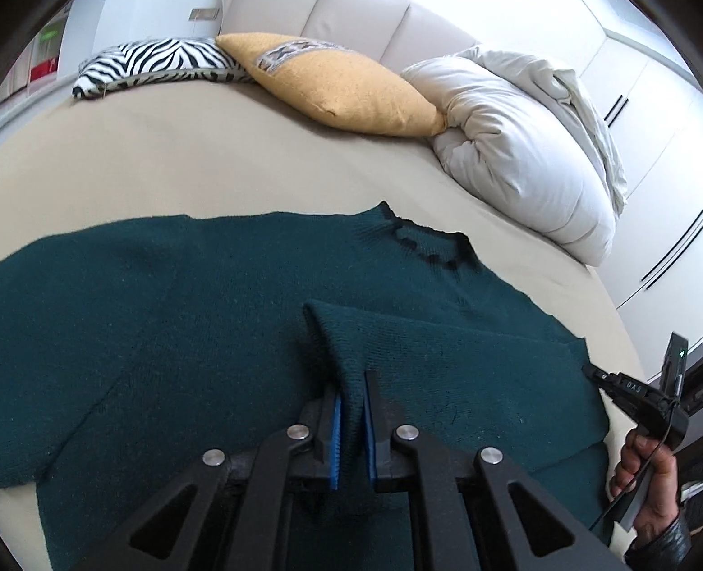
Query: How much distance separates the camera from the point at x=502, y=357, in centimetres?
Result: Estimated at 17.5 cm.
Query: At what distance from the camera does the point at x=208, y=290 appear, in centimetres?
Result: Looks like 12.3 cm.
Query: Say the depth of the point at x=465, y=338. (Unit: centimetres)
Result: 16.5 cm from the camera.
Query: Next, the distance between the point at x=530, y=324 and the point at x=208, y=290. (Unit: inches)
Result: Best guess: 11.5 in.
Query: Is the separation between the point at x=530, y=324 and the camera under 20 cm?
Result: No
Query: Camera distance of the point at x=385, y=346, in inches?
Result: It's 5.1 in away.
